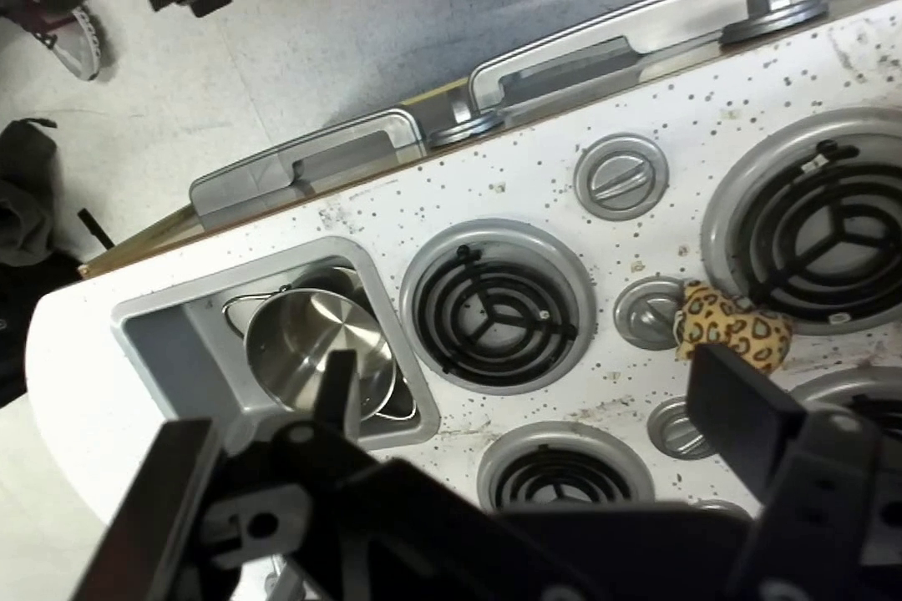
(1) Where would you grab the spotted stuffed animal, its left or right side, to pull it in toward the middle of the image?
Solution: Left
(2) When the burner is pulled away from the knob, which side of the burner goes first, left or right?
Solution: Right
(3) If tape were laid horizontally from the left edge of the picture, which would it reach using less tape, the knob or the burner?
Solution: The knob
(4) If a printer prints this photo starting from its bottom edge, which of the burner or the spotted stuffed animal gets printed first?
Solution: The spotted stuffed animal
